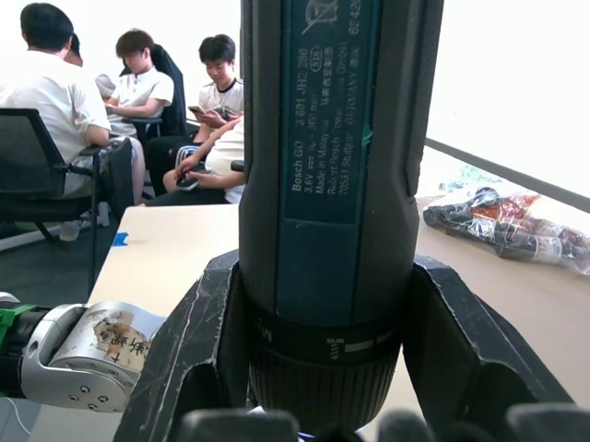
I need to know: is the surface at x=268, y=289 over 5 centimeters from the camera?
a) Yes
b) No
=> a
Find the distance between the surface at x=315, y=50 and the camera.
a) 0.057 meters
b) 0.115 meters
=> a
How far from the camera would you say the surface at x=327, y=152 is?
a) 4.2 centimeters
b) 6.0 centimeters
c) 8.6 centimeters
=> b
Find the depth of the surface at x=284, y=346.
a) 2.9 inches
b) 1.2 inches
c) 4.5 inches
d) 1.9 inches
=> a
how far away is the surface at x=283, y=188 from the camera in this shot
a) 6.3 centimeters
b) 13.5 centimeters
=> a
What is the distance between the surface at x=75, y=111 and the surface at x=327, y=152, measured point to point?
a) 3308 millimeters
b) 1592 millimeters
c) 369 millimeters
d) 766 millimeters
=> b
